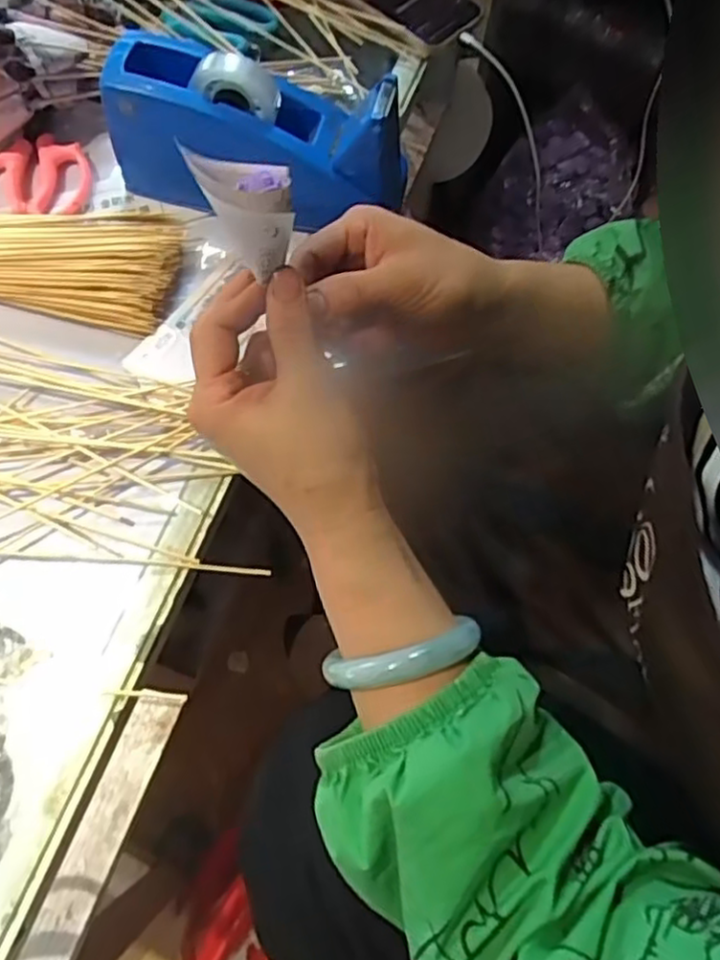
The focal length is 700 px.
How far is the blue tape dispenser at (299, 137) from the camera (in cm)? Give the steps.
Opposite edges: (103, 110), (407, 164)
Actual size ≈ 22.5 cm
Size in the image = √((407 - 103)² + (164 - 110)²) = 309 px
Distance = focal length × actual size / size in the image = 700 × 22.5 / 309 = 51.0 cm
